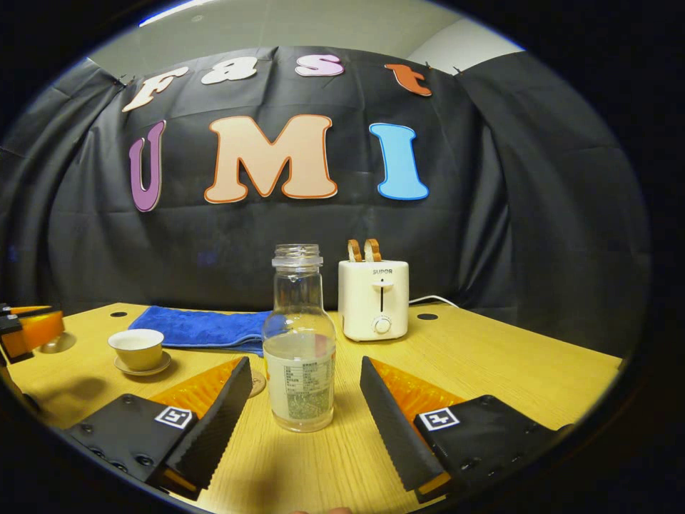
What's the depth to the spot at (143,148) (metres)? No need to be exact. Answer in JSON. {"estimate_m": 0.44}
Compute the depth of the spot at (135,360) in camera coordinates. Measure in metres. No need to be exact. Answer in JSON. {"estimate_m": 0.17}
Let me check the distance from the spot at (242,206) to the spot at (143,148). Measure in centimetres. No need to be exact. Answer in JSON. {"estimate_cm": 46}
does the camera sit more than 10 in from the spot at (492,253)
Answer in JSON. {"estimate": true}
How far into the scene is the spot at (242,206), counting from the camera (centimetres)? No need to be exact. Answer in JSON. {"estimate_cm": 59}
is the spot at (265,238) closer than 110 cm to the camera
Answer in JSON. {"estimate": true}
